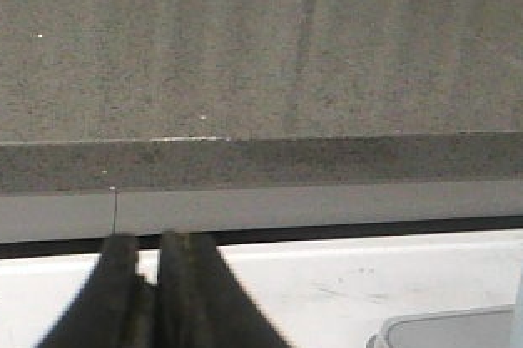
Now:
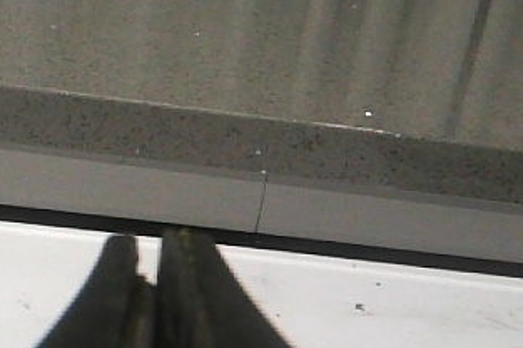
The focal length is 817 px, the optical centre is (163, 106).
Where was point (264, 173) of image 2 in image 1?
[113, 188]
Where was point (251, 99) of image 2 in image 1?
[93, 118]
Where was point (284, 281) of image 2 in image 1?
hidden
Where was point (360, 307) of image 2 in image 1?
hidden
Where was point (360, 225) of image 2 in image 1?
[206, 217]
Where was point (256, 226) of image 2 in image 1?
[112, 233]
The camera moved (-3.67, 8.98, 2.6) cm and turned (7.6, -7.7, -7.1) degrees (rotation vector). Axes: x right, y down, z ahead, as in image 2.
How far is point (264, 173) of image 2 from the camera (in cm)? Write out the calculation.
In image 1: (113, 188)
Lens distortion: small
Corrected for the turn = (113, 188) rotated by (-7.6, 7.7, 7.1) degrees = (206, 299)
Shift in y = 299 − 173 = 126 px
Pixels from centre = 299 − 106 = 193 px
Depth = (focal length × move down − pixels from centre × move ahead) ÷ shift = (817 × 8.98 − 193 × 2.6) ÷ 126 = (7336.66 − 501.8) ÷ 126 = 6834.86 ÷ 126 = 54.2 cm
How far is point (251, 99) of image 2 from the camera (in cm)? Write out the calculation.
In image 1: (93, 118)
Lens distortion: small
Corrected for the turn = (93, 118) rotated by (-7.6, 7.7, 7.1) degrees = (195, 225)
Shift in y = 225 − 99 = 126 px
Pixels from centre = 225 − 106 = 119 px
Depth = (focal length × move down − pixels from centre × move ahead) ÷ shift = (817 × 8.98 − 119 × 2.6) ÷ 126 = (7336.66 − 309.4) ÷ 126 = 7027.26 ÷ 126 = 55.8 cm
